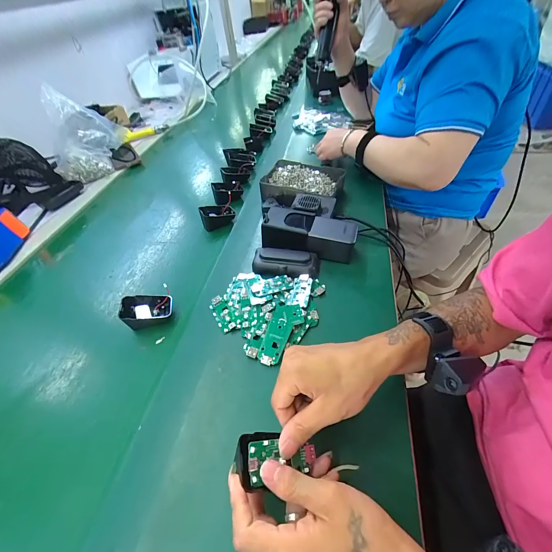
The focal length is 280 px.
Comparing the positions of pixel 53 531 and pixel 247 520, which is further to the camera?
pixel 53 531

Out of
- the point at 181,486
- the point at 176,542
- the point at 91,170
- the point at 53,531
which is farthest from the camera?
the point at 91,170

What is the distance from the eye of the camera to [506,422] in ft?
1.13

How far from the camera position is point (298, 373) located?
0.25 m

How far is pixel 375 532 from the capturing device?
20.4 centimetres

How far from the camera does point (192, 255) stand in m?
0.53

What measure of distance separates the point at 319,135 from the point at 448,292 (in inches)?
23.71

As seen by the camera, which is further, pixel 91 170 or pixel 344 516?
pixel 91 170

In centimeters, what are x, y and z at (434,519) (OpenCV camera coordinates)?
(17.8, 27.4, 31.7)

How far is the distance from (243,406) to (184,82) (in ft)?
4.34

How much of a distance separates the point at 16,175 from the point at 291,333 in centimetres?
87.4

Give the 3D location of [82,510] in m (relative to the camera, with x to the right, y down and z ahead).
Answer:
(-0.353, 0.426, 0.514)

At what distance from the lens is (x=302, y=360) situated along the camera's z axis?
0.848 ft

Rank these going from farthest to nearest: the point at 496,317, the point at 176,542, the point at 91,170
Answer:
1. the point at 91,170
2. the point at 496,317
3. the point at 176,542

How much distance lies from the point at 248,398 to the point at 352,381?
5.68 inches

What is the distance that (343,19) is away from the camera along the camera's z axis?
0.68m

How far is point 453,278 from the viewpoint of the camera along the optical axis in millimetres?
764

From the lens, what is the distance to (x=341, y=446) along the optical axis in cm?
29.5

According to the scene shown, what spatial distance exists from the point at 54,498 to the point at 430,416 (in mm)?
653

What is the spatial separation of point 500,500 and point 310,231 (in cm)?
39.9

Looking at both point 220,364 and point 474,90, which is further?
point 474,90

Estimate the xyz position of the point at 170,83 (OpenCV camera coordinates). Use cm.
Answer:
(-46.0, -83.5, 122.7)

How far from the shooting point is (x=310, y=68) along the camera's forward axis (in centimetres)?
123.3
